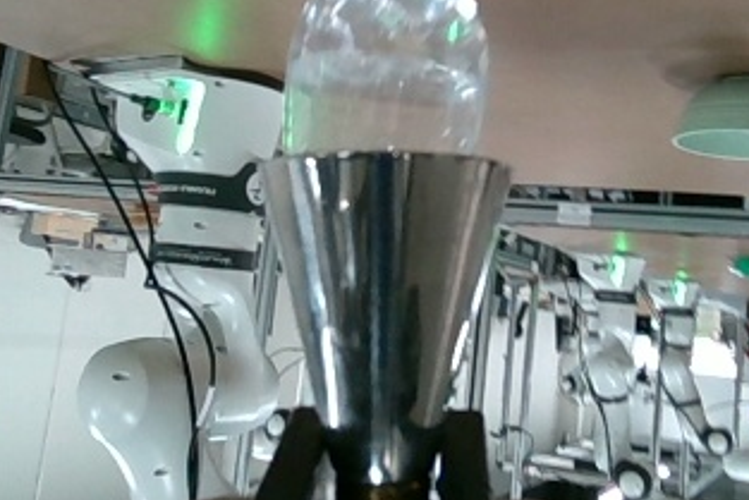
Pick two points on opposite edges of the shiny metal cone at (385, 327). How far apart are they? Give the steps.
Physical span ≈ 4.8 cm
Edges: (385, 154), (385, 482)
Span in the image = 482 - 154 = 328 px
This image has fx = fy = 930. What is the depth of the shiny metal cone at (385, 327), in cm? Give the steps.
Depth = focal length × physical span / span in the image = 930 × 4.8 / 328 = 13.6 cm
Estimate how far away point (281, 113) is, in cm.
101.6
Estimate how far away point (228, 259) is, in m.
0.998
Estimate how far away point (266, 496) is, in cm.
12.9
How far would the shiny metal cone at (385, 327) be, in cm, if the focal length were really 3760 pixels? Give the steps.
Depth = focal length × physical span / span in the image = 3760 × 4.8 / 328 = 55.0 cm
